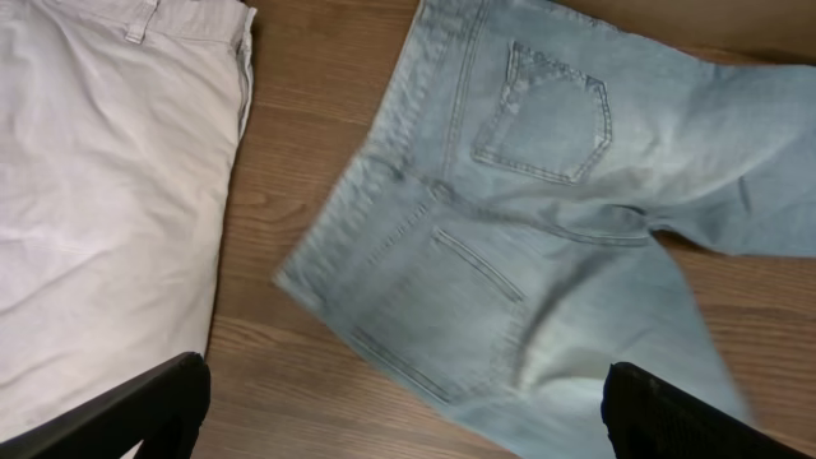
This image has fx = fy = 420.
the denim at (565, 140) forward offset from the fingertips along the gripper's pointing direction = 33.9 cm.
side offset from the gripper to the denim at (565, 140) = 15.5 cm right.
